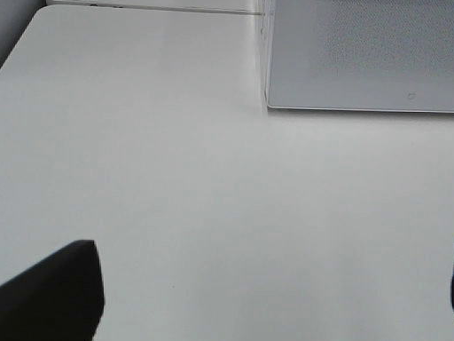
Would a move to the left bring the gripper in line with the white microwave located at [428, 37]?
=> no
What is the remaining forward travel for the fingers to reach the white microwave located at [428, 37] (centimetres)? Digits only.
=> 38
